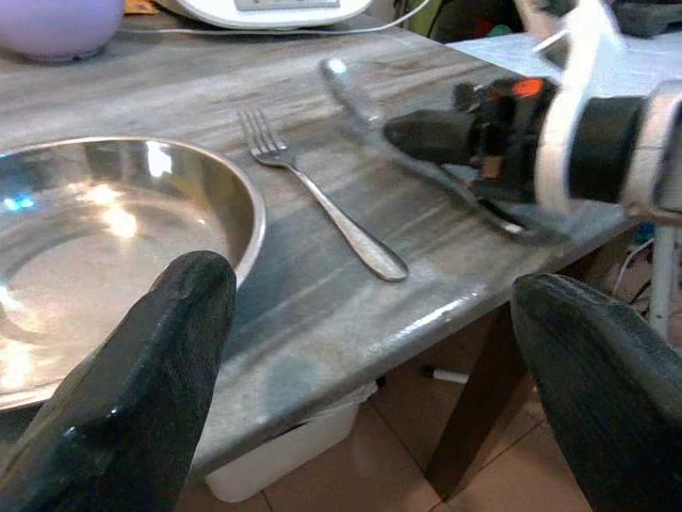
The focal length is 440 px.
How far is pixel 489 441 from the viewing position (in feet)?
2.101

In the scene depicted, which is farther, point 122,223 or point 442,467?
point 442,467

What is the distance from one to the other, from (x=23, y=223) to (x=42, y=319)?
0.189 feet

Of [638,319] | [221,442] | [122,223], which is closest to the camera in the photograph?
[638,319]

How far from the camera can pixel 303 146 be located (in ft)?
0.994

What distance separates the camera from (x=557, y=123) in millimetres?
186

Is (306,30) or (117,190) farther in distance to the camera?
(306,30)

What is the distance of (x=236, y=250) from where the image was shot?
0.665ft

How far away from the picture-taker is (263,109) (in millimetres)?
344

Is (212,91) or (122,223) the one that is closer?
(122,223)

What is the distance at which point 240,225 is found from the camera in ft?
0.678

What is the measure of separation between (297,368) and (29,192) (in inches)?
6.26

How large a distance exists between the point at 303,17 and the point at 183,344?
491 millimetres

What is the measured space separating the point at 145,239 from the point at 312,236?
8.2cm

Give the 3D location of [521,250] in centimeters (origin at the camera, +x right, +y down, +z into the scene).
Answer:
(9.3, -0.1, 23.4)

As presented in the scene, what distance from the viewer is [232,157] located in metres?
0.283

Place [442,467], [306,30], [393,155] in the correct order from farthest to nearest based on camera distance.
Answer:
1. [442,467]
2. [306,30]
3. [393,155]

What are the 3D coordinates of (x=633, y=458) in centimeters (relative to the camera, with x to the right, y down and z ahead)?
(4.1, 3.0, 6.3)

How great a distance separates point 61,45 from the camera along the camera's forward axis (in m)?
0.379

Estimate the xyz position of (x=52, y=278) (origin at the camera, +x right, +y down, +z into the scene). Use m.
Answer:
(-0.130, 0.012, 0.191)

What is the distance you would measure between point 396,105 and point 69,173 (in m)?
0.250

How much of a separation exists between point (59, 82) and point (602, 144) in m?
0.398

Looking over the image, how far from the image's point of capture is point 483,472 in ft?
2.794
